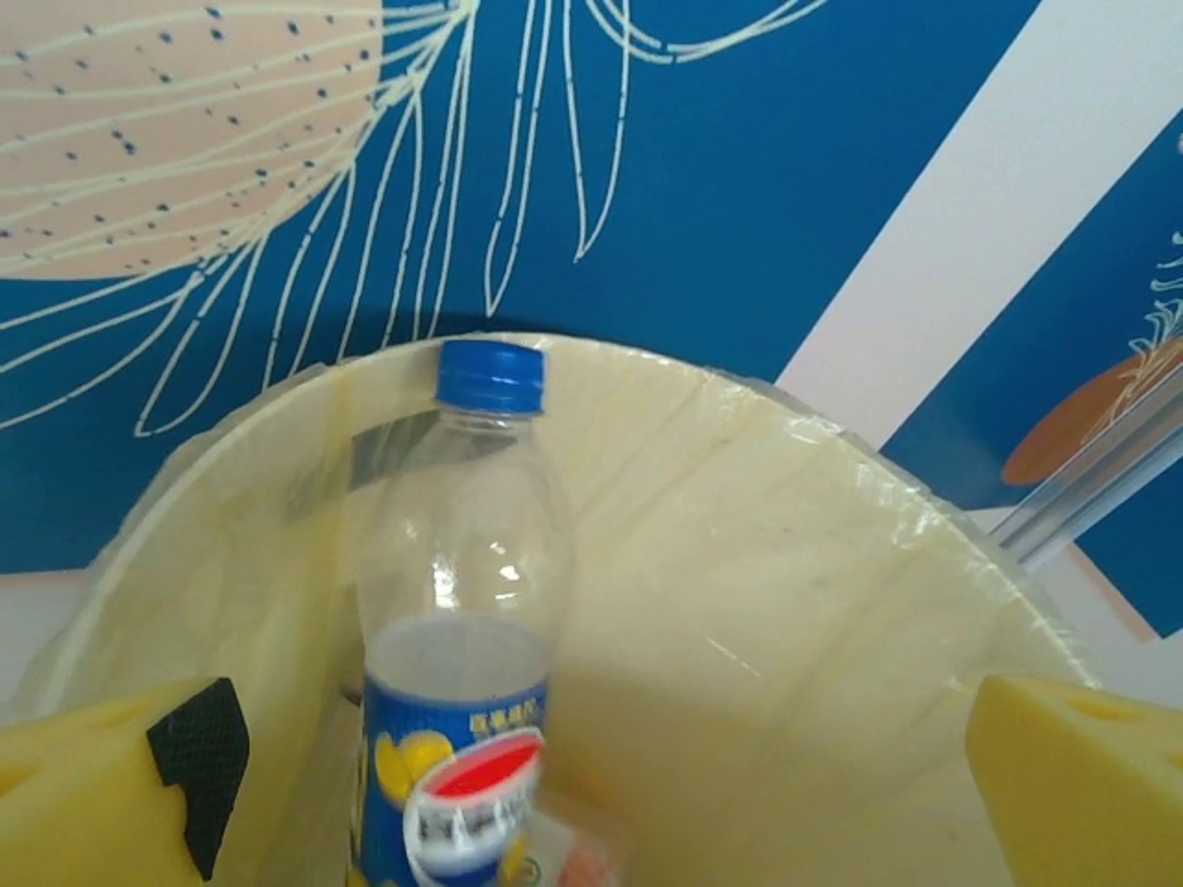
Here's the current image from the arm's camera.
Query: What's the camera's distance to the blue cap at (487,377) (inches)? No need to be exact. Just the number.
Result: 8
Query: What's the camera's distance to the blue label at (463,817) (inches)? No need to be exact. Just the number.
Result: 8
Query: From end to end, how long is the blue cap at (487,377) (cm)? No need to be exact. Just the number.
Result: 3
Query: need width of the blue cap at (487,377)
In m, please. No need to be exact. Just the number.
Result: 0.02
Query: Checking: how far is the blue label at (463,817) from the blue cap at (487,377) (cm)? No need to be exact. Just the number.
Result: 12
